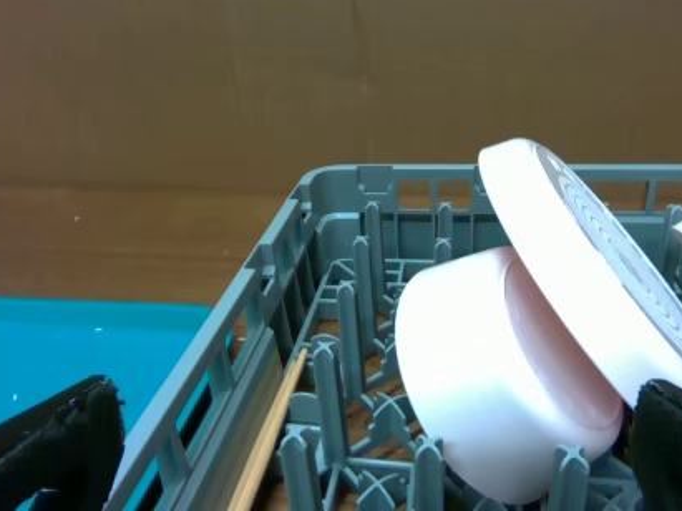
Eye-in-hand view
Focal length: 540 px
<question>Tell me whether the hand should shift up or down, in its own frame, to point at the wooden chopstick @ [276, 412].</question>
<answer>down</answer>
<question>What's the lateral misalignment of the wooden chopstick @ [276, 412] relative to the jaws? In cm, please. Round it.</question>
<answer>left 6 centimeters</answer>
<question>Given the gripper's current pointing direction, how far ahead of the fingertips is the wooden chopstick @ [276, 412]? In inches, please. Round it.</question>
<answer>6 inches</answer>
